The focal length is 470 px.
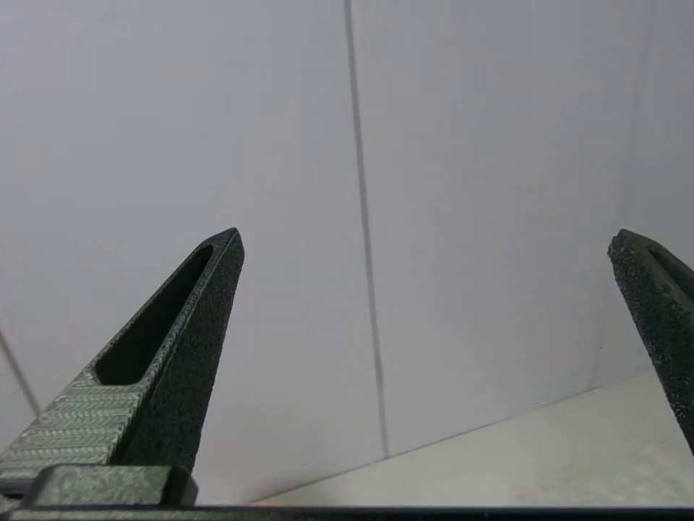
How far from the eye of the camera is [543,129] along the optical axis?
22.52 inches

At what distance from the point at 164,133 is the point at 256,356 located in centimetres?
28.5

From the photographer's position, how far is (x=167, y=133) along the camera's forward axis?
0.47 meters

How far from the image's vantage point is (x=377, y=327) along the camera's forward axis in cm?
63.1

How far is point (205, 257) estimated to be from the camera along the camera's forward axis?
0.11 m

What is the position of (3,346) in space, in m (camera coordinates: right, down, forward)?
(-0.356, 0.090, 0.518)

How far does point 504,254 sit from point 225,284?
1.902 feet

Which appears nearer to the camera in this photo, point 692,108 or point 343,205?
point 343,205

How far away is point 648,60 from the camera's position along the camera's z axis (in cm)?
57.1

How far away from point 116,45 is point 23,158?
0.437 ft

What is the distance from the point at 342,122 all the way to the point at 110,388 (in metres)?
0.46

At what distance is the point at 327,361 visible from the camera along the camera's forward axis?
2.078 ft

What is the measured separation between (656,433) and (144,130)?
83.8cm

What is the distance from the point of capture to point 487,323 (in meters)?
0.68

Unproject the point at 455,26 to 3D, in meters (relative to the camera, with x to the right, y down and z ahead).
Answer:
(0.118, -0.253, 0.492)

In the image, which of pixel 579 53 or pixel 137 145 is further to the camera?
pixel 579 53

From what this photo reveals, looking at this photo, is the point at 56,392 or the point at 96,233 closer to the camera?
the point at 96,233

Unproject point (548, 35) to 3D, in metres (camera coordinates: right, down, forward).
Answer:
(0.236, -0.264, 0.523)

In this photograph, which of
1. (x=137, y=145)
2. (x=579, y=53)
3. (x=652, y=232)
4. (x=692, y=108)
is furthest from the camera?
(x=652, y=232)

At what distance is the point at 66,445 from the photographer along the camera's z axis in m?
0.07

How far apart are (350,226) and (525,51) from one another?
29.1 cm

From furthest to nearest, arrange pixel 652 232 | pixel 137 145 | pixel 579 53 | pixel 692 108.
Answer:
pixel 652 232 → pixel 692 108 → pixel 579 53 → pixel 137 145

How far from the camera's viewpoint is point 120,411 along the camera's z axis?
0.07 m
